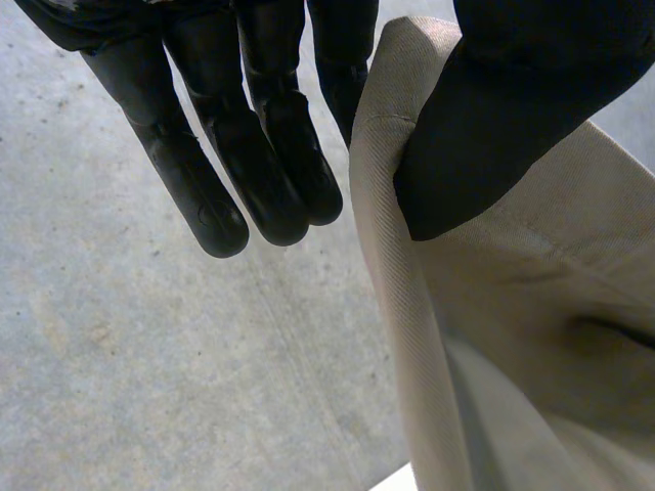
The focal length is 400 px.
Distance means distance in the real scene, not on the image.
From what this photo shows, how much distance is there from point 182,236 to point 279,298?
18.6cm

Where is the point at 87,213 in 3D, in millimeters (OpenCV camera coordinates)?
(-371, -55, 614)

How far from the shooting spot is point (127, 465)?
1.862ft

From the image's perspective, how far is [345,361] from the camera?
67.4 centimetres

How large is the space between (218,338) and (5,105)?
18.97 inches

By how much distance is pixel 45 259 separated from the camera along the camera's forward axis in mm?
588

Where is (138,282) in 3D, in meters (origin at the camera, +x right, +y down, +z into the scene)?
(-0.293, 0.052, 0.617)

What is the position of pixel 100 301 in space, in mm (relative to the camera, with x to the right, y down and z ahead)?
(-341, 79, 598)

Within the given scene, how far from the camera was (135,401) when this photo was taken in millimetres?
585

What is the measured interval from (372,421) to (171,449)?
12.34 inches

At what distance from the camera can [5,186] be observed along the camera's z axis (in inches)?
23.23

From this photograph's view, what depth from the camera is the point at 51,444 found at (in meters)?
0.55

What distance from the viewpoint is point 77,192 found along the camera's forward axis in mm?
615

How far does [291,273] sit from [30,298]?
38.3 centimetres

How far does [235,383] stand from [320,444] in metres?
0.17

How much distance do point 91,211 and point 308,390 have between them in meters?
0.44

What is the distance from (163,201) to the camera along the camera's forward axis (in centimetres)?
64.9

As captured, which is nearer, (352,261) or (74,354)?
(74,354)

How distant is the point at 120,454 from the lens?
0.57 meters
